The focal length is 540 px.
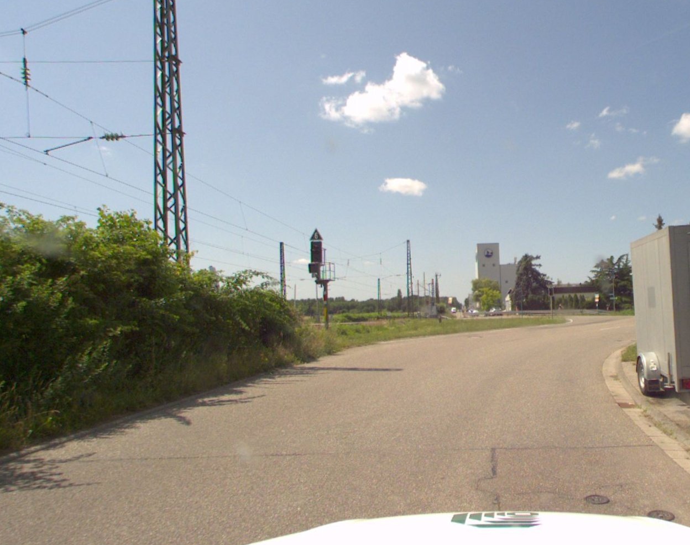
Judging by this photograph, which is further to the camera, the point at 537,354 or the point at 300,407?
the point at 537,354

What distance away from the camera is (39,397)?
8.12 meters

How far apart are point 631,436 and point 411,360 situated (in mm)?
9650

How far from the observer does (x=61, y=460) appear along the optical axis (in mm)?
6241

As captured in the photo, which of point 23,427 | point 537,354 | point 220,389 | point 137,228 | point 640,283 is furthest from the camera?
point 537,354

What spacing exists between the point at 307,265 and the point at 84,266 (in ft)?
77.8

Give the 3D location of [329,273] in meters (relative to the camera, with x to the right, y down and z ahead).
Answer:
(-0.54, 0.11, 33.47)

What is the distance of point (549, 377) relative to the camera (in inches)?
403

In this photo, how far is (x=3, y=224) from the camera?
365 inches

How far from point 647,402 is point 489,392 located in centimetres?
273

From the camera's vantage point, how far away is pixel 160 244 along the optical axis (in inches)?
459

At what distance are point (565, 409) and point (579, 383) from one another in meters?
2.47

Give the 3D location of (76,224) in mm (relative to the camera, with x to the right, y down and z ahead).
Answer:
(-3812, -662, 9509)

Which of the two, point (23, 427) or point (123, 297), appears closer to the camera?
point (23, 427)

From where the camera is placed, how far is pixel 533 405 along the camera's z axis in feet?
25.1

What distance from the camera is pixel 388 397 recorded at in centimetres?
906

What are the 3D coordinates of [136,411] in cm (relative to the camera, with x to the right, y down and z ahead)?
(-284, 201, 870)

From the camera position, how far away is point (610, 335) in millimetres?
22339

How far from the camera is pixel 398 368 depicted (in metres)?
13.1

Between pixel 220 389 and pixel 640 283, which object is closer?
pixel 640 283

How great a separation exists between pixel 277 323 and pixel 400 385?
6.70 metres

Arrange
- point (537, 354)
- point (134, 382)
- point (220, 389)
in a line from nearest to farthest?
point (134, 382), point (220, 389), point (537, 354)

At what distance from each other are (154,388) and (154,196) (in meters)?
8.00
